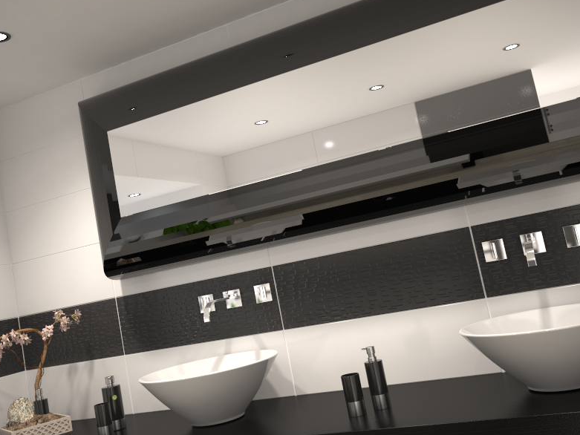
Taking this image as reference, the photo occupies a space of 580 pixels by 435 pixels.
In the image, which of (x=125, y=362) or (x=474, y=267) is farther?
(x=125, y=362)

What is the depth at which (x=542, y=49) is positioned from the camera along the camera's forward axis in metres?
2.21

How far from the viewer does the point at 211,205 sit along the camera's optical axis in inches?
107

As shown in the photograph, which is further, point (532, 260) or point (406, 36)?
point (406, 36)

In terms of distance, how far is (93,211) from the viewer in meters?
3.27

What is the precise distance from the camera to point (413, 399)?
2.32m

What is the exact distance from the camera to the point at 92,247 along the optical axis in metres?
3.27

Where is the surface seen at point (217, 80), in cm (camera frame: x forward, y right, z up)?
(271, -30, 57)

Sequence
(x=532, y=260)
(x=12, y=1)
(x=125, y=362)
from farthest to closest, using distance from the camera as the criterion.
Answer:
1. (x=125, y=362)
2. (x=12, y=1)
3. (x=532, y=260)

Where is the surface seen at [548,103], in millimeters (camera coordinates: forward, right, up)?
(2201, 860, 380)

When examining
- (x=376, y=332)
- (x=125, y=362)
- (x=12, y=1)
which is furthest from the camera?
(x=125, y=362)

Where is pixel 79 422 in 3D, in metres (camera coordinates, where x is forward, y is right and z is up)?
(3.23, -1.03, -1.00)

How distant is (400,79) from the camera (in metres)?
2.40

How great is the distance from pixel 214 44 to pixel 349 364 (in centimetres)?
154

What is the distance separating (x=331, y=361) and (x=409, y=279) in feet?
1.59

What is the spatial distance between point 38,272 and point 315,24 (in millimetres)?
1940

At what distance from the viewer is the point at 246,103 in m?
2.64

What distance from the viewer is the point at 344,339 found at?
2.75 meters

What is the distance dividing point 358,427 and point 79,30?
194cm

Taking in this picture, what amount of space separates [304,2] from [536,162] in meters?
1.22

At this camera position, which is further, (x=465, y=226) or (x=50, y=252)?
(x=50, y=252)

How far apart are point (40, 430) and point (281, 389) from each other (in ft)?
3.59

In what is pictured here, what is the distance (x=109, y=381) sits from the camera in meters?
2.84
